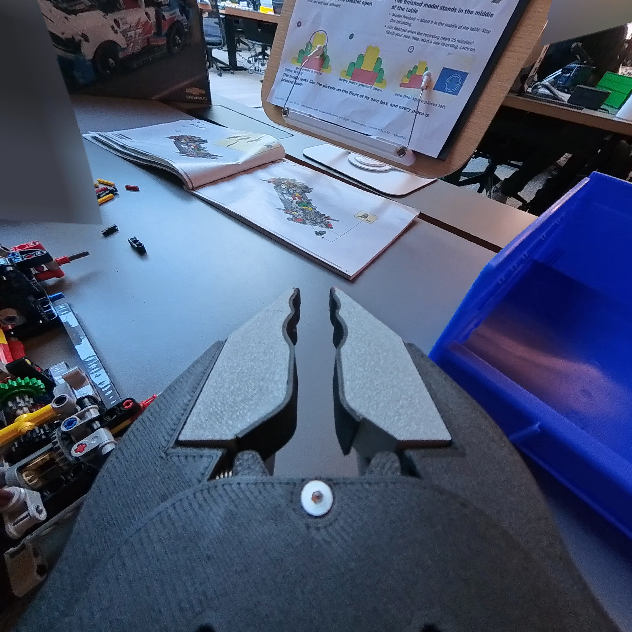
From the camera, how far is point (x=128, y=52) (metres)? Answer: 0.56 m.
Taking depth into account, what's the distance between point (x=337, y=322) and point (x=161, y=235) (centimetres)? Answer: 27 cm.
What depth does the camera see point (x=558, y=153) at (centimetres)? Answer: 142 cm.
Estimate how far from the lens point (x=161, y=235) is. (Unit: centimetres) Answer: 29 cm.
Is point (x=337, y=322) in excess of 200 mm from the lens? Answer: No.
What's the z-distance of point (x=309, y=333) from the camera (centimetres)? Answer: 22 cm.
